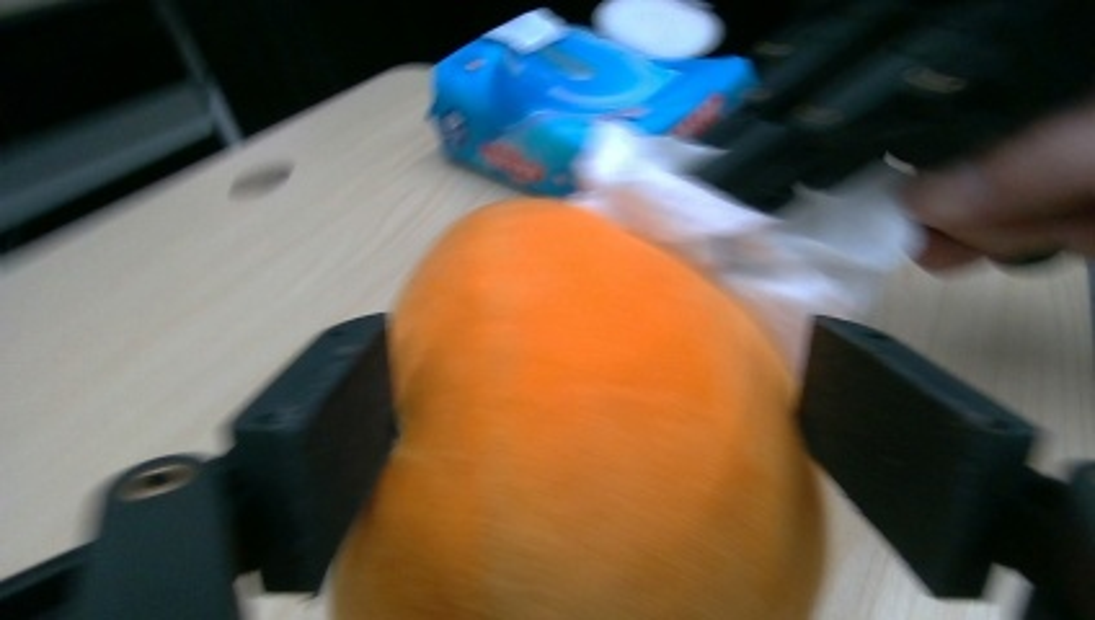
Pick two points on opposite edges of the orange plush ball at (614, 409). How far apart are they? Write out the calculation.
Real size ≈ 6.7 cm
Edges: (399, 409), (791, 409)
Apparent size = 791 − 399 = 392 px
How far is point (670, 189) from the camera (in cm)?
13.2
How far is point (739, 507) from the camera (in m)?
0.085
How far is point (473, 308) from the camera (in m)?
0.094
